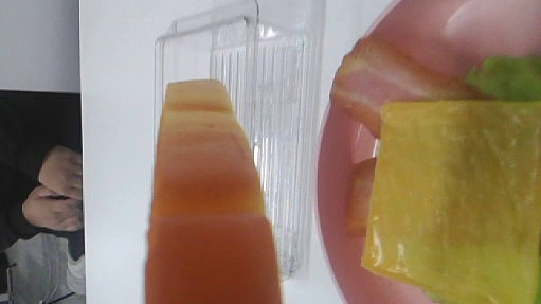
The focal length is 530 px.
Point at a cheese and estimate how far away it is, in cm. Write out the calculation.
Position in the image: (455, 214)
Edges: (446, 300), (469, 101)
Size in the image = sqrt((469 - 446)^2 + (300 - 101)^2) = 200 px
True size ≈ 8.5 cm
Distance = focal length * true size / size in the image = 530 * 8.5 / 200 = 22.5 cm
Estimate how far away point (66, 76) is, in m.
0.752
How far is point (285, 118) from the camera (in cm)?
37.1
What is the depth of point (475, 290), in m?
0.222
